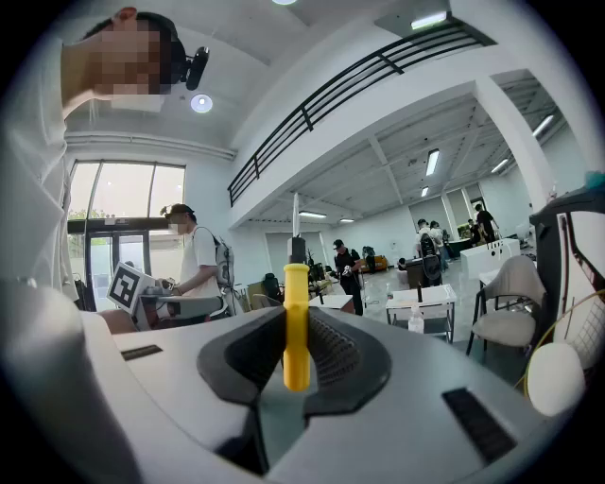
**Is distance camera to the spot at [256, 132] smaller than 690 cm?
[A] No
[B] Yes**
B

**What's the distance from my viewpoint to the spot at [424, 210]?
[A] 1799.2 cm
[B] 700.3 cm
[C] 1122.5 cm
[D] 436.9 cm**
D

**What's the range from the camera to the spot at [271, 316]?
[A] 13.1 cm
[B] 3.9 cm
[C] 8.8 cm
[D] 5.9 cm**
C

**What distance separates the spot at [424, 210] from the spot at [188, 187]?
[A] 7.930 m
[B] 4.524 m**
A

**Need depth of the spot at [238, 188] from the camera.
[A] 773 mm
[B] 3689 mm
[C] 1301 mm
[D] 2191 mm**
B

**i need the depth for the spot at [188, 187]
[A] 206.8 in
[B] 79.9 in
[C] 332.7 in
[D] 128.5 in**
D

